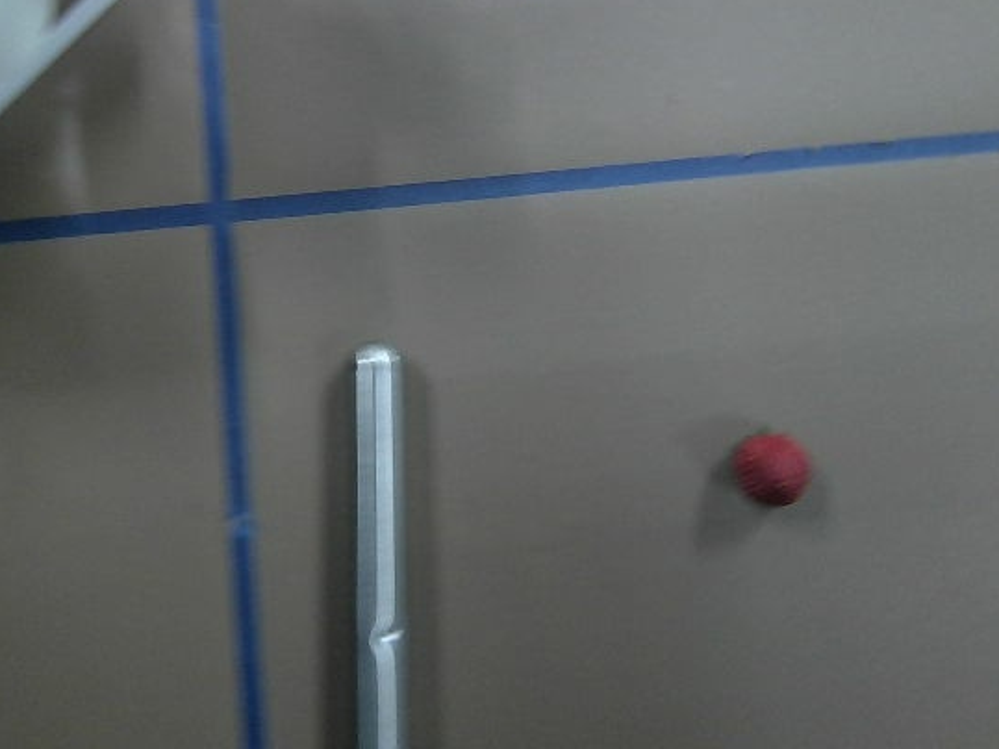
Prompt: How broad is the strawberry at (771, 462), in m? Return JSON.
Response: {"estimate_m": 0.03}

